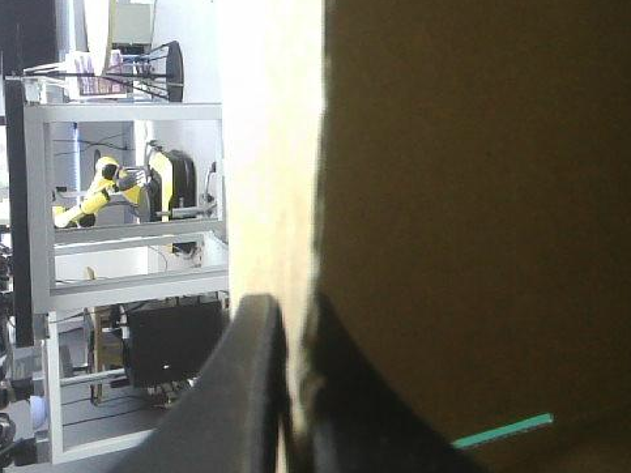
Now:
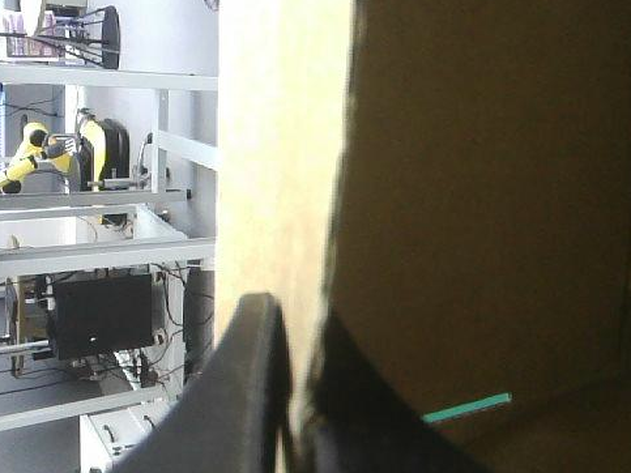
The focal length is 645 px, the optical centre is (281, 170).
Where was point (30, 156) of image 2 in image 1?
[103, 189]
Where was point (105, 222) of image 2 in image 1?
[175, 251]
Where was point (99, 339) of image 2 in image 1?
[172, 366]
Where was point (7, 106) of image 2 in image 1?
[81, 142]
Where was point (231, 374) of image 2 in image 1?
on the gripper
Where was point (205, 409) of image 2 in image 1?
on the gripper
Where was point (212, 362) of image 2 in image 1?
on the gripper
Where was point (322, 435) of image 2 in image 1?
on the gripper
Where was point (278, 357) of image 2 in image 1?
on the gripper
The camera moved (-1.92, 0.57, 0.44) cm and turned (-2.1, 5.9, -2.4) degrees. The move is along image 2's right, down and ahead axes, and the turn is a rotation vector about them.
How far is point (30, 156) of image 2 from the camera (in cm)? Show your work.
Match in image 1: (103, 189)
Lens distortion: small
With the camera's turn undone = (103, 189) rotated by (2.1, -5.9, 2.4) degrees = (29, 156)
Parallax in x = 29 - 30 = -1 px, too small to triangulate
Depth by eye ~ 530.9 cm
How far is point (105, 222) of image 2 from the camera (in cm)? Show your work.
Match in image 1: (175, 251)
Lens distortion: small
With the camera's turn undone = (175, 251) rotated by (2.1, -5.9, 2.4) degrees = (103, 223)
Parallax in x = 103 - 105 = -2 px, too small to triangulate
Depth by eye ~ 497.4 cm
